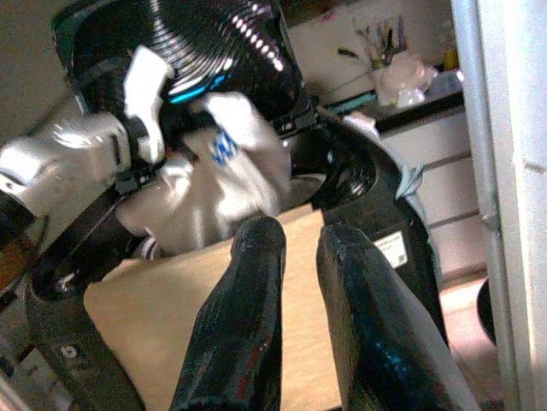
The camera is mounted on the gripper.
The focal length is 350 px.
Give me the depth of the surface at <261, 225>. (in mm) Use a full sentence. The estimated depth of the surface at <261, 225> from the camera is 90 mm.
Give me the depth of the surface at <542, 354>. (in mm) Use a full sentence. The estimated depth of the surface at <542, 354> from the camera is 385 mm.
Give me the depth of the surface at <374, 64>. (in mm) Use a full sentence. The estimated depth of the surface at <374, 64> from the camera is 1287 mm.
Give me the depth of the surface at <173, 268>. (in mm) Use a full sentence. The estimated depth of the surface at <173, 268> from the camera is 446 mm.
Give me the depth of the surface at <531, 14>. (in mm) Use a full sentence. The estimated depth of the surface at <531, 14> from the camera is 257 mm.
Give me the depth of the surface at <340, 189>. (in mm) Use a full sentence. The estimated depth of the surface at <340, 189> from the camera is 501 mm.
